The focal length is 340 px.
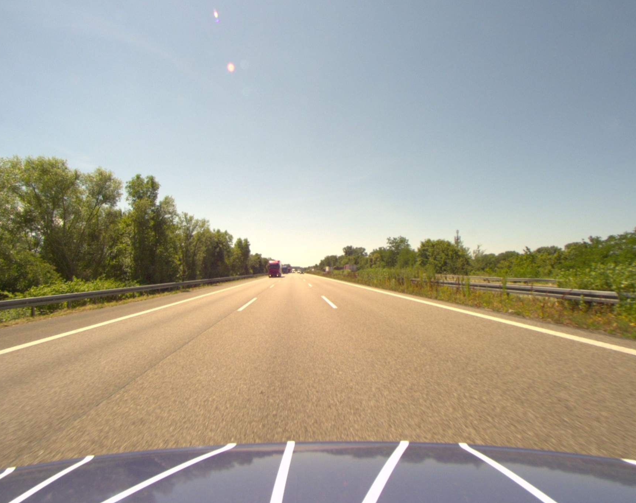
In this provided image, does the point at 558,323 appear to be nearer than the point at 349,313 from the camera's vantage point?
Yes

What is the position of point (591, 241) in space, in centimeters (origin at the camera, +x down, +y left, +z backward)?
(-89, -2908, -3879)

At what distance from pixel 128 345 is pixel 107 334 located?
199 centimetres

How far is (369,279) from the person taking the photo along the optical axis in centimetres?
3086

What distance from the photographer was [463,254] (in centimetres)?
7587

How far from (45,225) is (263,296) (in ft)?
57.0

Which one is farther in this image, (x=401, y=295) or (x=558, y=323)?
(x=401, y=295)

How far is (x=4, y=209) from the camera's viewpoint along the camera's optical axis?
20.4m

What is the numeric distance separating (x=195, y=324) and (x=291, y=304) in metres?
6.01

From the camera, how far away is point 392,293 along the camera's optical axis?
68.6ft

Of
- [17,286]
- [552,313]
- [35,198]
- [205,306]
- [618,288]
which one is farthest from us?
[35,198]

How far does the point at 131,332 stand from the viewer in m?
8.88

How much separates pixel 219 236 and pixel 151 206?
2421 cm

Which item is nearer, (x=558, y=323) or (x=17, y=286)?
(x=558, y=323)

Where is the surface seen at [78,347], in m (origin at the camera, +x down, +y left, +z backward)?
(2.23, 5.62, -7.26)

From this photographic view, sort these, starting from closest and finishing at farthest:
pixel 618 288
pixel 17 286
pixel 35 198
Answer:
pixel 618 288 → pixel 17 286 → pixel 35 198

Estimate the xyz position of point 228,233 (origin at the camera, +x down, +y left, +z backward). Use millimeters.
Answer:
(-3311, 17106, -62431)

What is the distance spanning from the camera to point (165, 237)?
97.3 ft

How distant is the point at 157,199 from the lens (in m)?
29.5

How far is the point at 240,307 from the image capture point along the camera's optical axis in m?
14.7

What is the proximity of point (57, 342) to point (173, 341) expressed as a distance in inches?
118

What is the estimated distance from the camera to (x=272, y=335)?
27.2ft

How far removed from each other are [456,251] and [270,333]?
7610 cm
